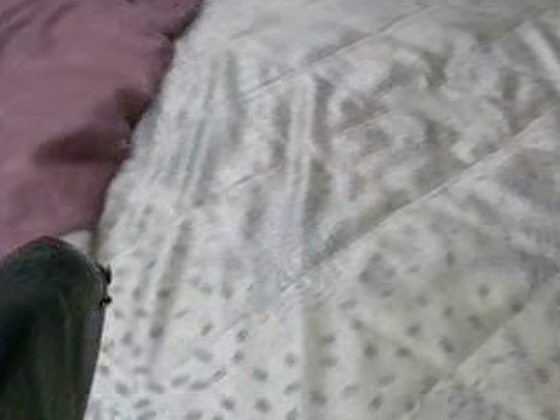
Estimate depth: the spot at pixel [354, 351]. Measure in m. About 0.333 m.
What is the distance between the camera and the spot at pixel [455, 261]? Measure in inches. About 14.9 in.
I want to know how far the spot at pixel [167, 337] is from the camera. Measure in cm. About 35.3 cm.
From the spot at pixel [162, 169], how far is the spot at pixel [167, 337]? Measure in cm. About 16.3 cm.
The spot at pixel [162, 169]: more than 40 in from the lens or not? No.
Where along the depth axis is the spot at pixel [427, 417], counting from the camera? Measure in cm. About 29.8 cm.
